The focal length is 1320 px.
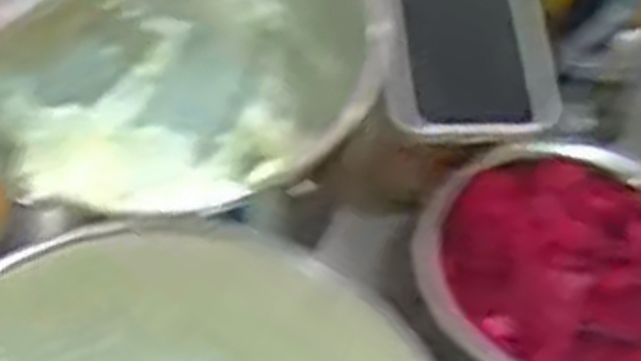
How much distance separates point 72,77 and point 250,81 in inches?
4.31

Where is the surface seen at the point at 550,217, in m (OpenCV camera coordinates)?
(0.125, 0.020, 0.746)

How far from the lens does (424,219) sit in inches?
28.87

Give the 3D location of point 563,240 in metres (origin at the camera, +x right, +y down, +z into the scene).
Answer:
(0.133, 0.033, 0.750)

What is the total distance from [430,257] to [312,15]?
147 mm

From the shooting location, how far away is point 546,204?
74.5 centimetres

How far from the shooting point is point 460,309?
721 millimetres

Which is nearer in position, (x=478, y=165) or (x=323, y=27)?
(x=323, y=27)

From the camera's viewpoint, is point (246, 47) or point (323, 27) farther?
point (246, 47)

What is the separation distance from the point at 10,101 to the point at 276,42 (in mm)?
157

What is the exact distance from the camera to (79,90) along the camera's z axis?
31.30 inches

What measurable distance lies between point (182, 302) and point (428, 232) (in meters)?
0.167

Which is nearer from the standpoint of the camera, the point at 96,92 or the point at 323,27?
the point at 323,27

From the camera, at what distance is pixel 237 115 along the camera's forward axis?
2.620 ft

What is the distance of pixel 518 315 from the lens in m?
0.724

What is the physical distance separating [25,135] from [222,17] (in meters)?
0.138

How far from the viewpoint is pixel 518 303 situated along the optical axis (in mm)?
724

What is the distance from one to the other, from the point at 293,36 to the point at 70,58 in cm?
14.8

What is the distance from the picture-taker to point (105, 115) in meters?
0.783

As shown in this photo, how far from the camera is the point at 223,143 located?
2.641 feet

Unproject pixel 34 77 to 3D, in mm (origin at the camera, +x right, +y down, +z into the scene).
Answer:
(-170, -61, 774)
